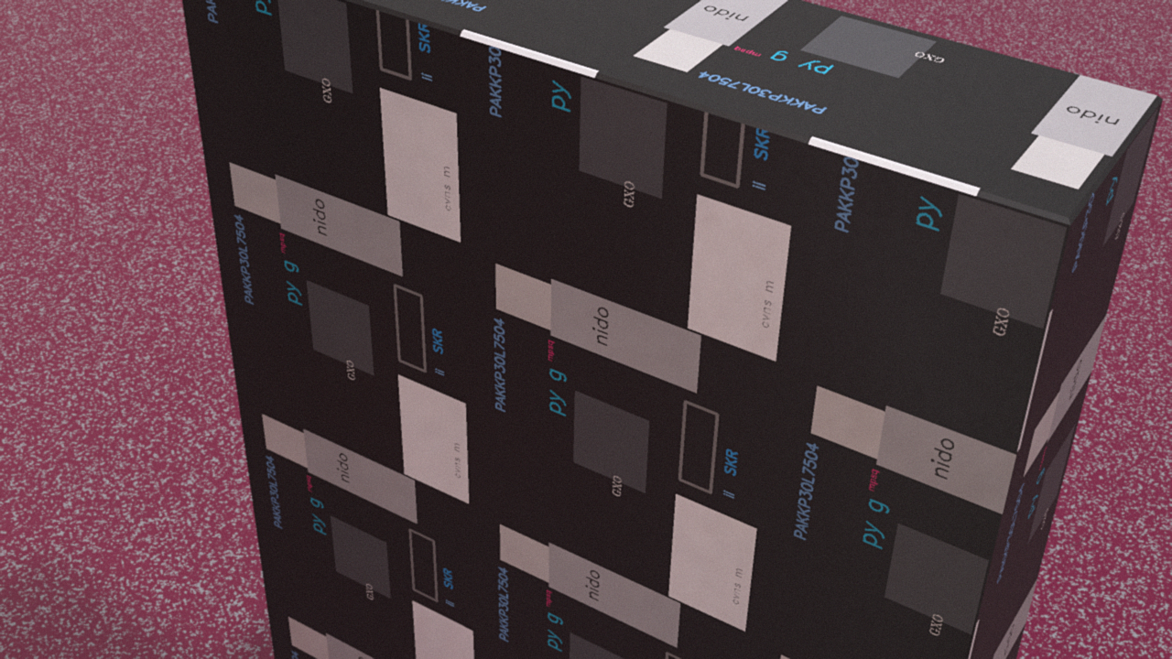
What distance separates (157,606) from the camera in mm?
569

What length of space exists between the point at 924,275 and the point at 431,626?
20.1 centimetres

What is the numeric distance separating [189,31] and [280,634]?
7.82 inches

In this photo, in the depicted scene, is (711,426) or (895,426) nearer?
(895,426)

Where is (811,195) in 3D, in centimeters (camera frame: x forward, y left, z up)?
(29.4, -4.2, 2.5)

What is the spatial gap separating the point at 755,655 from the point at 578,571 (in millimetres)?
49

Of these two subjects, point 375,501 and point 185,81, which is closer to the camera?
point 375,501

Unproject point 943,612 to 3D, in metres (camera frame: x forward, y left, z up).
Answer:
(0.328, -0.074, -0.059)

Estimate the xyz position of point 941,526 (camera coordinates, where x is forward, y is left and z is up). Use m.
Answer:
(0.317, -0.071, -0.039)

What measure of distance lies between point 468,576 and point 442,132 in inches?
5.13

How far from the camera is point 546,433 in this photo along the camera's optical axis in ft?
1.209

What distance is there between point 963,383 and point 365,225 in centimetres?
14.4

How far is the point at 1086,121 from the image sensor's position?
29.6 cm

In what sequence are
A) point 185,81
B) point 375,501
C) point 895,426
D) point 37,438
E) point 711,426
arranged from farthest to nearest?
point 185,81
point 37,438
point 375,501
point 711,426
point 895,426

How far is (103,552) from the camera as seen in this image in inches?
23.25

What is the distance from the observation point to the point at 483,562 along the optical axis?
407 millimetres

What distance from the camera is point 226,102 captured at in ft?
1.220

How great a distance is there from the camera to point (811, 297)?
0.306 metres

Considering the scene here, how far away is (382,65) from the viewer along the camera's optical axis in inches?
13.30

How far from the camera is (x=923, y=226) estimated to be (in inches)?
11.19

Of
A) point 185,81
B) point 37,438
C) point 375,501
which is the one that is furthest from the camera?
point 185,81

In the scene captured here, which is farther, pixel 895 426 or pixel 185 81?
pixel 185 81
